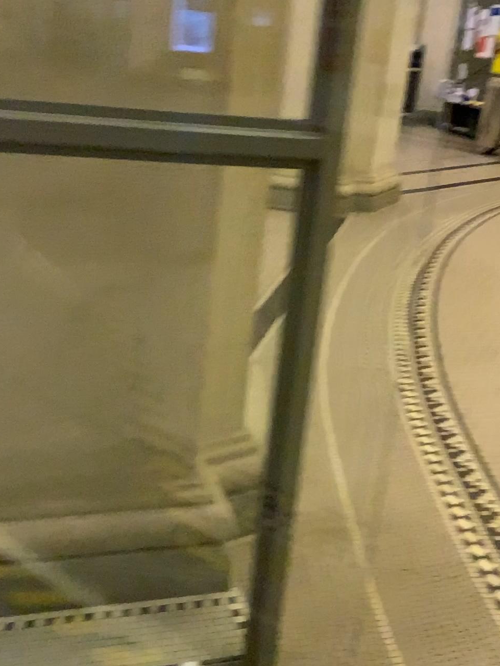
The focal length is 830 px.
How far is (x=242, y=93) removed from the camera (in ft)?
5.93

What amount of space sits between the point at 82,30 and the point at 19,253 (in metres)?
0.47

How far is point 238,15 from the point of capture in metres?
1.71

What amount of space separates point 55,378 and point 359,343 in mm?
2039

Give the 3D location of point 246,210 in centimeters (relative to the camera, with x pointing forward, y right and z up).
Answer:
(206, -1, 31)

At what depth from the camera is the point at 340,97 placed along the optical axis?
1361 millimetres

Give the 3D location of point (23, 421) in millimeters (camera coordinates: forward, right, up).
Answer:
(1886, -509, -198)

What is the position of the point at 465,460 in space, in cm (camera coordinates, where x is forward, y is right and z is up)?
(278, 72, -43)

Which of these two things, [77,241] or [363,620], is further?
[363,620]

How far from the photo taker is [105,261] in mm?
1796

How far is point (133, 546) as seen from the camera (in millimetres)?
2001

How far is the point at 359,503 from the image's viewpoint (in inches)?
97.9

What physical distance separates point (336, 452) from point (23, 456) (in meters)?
1.18

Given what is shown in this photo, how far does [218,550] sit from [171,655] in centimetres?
29

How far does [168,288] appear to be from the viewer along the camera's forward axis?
73.4 inches

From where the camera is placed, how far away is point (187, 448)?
202 cm

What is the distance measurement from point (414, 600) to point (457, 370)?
5.18 feet

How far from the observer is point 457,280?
15.3 ft

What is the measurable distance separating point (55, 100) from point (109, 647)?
1.19m
